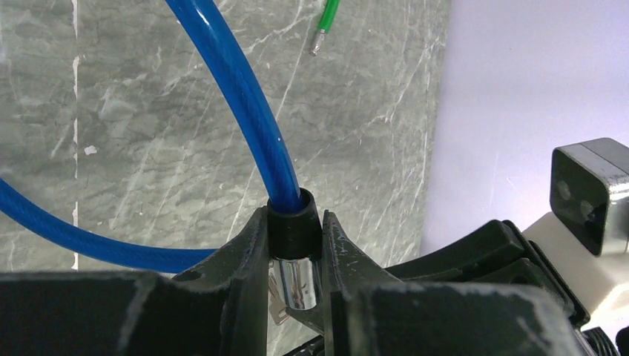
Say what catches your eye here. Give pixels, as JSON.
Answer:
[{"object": "blue cable lock", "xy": [245, 90]}]

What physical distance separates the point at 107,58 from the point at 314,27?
8.78 inches

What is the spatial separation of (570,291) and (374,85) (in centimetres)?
37.6

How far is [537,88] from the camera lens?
0.577 m

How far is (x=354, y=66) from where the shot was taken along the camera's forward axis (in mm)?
427

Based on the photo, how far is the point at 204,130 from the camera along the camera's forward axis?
0.937 feet

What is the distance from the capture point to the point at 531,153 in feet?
1.916

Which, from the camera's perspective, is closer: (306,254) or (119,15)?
(306,254)

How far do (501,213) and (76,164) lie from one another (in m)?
0.670

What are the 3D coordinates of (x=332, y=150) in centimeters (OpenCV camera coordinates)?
(2.5, -3.8, 42.0)

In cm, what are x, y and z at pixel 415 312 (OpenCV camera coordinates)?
(1.0, 1.3, 3.2)

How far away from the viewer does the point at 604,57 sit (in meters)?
0.515

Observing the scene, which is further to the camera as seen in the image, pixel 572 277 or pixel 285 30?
pixel 285 30

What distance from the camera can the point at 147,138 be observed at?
0.251m

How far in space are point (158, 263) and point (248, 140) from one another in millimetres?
86

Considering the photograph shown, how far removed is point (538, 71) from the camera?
57.5cm

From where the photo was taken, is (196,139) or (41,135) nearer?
(41,135)

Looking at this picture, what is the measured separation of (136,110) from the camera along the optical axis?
24.3 cm
